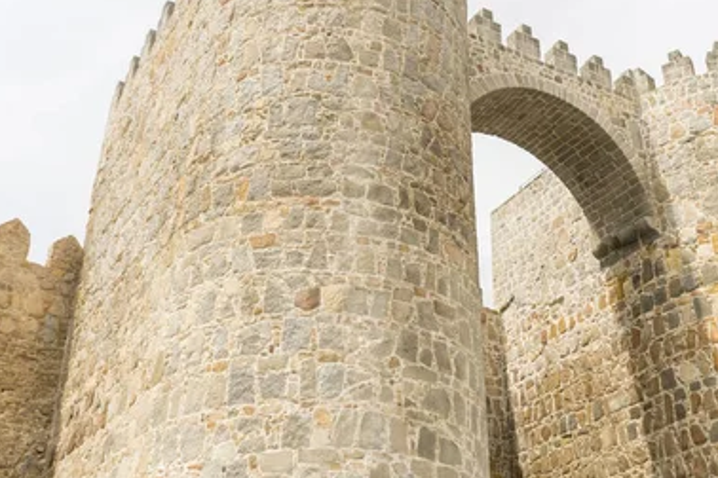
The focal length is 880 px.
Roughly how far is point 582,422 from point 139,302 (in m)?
7.26

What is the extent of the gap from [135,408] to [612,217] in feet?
26.7

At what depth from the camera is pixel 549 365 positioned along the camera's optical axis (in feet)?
49.6

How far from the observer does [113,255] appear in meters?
12.7

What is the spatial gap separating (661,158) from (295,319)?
26.0 ft

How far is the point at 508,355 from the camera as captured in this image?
53.7ft

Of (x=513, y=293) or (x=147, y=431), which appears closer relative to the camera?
(x=147, y=431)

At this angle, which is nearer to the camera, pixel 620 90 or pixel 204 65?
pixel 204 65

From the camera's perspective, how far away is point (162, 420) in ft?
25.9

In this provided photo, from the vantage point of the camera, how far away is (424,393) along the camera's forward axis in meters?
7.78

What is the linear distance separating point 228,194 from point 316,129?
105 centimetres

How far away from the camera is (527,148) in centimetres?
1428

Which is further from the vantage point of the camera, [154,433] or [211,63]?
[211,63]

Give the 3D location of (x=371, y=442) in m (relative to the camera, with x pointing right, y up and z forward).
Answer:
(0.11, -1.67, 7.33)

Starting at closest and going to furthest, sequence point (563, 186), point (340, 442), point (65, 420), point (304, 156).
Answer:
point (340, 442) < point (304, 156) < point (65, 420) < point (563, 186)

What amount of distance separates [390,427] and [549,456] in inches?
312

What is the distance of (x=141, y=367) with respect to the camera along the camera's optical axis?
8.90m

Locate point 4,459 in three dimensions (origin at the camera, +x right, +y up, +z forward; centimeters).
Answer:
(-485, -303, 1266)

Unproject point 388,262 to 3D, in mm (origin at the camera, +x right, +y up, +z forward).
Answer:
(275, -218, 8187)

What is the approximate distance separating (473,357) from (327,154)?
2417mm

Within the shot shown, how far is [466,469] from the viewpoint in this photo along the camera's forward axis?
7840 millimetres

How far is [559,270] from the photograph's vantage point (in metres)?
15.4

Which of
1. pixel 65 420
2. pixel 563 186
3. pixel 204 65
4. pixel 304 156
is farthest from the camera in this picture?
pixel 563 186
